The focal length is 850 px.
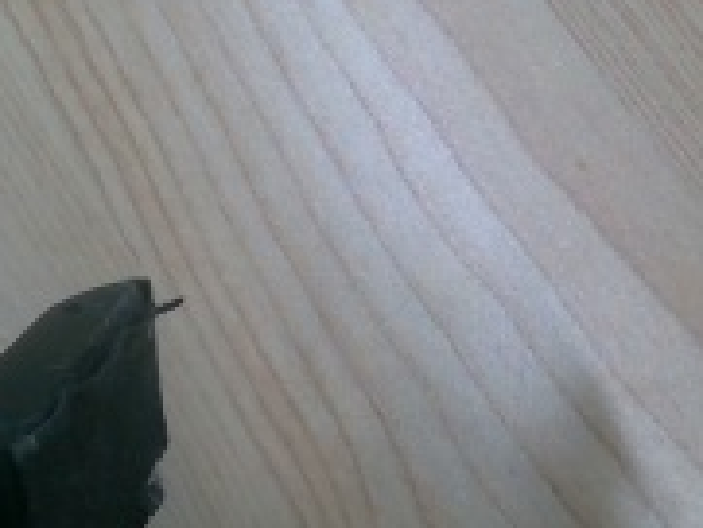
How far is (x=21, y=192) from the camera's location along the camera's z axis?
0.148 metres

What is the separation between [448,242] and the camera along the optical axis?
14.4 cm

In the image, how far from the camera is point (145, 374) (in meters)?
0.093

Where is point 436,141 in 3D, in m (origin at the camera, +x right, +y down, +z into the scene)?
(0.015, -0.021, 0.149)

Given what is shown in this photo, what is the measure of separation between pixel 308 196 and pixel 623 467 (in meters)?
0.069

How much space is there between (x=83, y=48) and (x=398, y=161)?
0.199 feet

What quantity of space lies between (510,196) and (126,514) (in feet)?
0.284

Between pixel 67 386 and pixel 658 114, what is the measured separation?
11.5cm

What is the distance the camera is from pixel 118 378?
8.4cm

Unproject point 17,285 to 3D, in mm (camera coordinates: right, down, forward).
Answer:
(-56, 4, 144)

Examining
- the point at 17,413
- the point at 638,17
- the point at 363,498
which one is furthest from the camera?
the point at 638,17

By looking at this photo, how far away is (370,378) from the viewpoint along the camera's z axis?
0.454ft

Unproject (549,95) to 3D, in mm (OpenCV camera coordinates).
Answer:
(35, -30, 150)

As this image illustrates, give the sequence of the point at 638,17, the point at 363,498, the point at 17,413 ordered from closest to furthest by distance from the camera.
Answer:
the point at 17,413, the point at 363,498, the point at 638,17

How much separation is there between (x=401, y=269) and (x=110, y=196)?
0.052m

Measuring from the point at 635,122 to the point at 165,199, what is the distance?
0.274ft

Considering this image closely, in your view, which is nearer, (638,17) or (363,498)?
(363,498)

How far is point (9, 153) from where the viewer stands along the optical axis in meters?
0.150

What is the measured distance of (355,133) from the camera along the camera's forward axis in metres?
0.149

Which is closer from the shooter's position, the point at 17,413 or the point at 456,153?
the point at 17,413

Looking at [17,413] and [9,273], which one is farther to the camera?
[9,273]

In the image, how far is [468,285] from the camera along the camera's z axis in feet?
0.466

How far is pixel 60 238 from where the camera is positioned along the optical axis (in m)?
0.146
